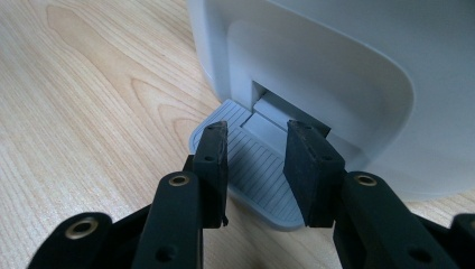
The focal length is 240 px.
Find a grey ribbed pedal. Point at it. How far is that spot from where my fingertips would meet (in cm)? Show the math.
Where the fingertips would meet: at (256, 148), depth ≈ 11.2 cm
Grey ribbed pedal: at (258, 185), depth ≈ 10.0 cm
Ahead = object depth − fingertip depth = 10.0 − 11.2 = -1.2 cm
Right of the fingertips ≈ 0.0 cm
Down from the fingertips ≈ 1.5 cm
Total distance = √(ahead² + right² + down²) = √((-1.2)² + 0.0² + 1.5²) = 1.9 cm
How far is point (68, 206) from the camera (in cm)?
11.4
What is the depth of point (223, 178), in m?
0.082
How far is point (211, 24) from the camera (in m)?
0.094
